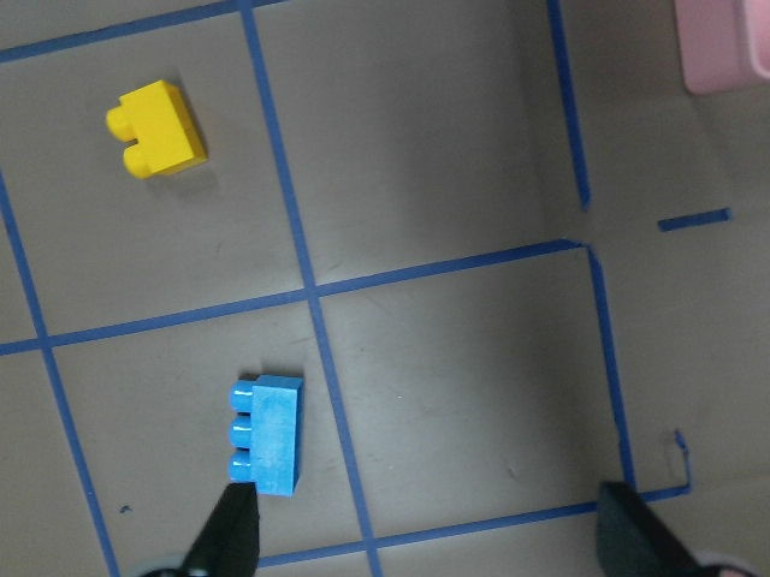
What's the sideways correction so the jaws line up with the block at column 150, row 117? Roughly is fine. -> 0.20 m left
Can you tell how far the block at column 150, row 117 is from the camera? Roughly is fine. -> 0.43 m
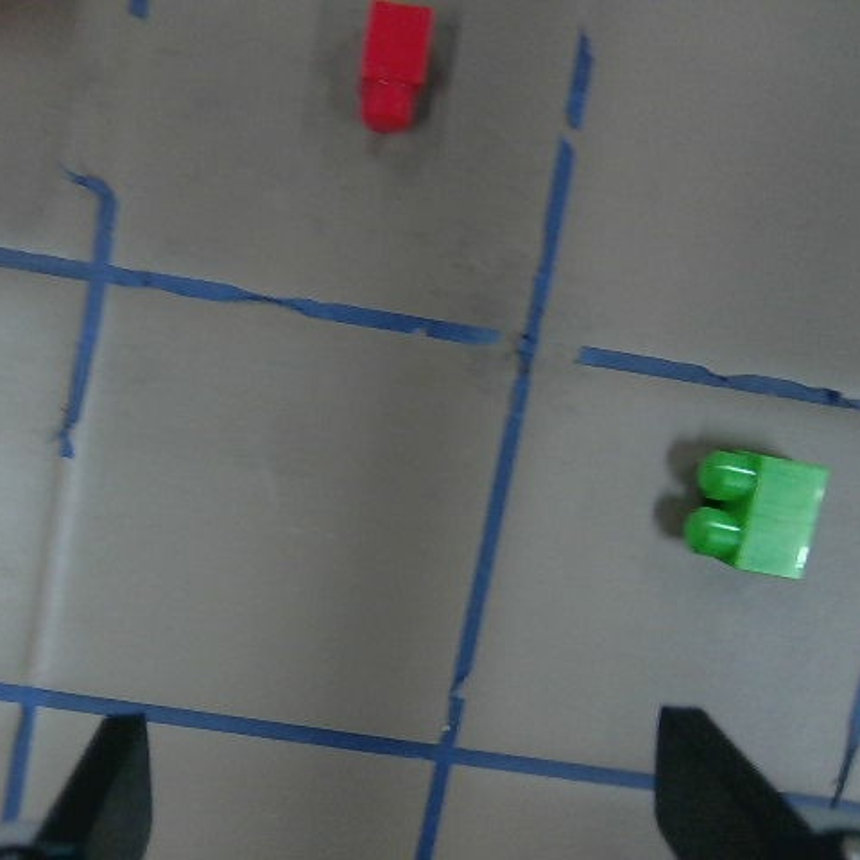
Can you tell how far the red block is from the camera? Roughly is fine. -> 0.41 m
